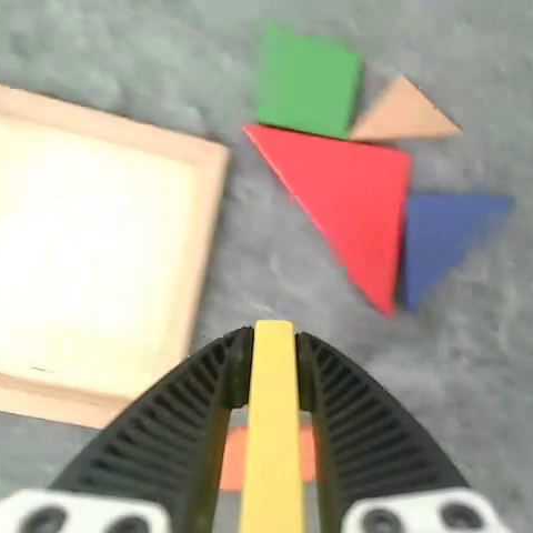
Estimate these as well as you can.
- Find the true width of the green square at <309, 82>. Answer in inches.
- about 1.6 inches
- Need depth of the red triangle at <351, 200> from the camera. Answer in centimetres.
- about 20.6 centimetres
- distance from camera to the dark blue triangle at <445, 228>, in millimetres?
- about 211 millimetres
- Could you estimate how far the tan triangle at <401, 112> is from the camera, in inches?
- about 8.2 inches
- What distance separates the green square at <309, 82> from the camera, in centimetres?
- about 20.1 centimetres
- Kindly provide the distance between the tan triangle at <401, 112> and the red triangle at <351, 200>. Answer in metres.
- about 0.042 metres
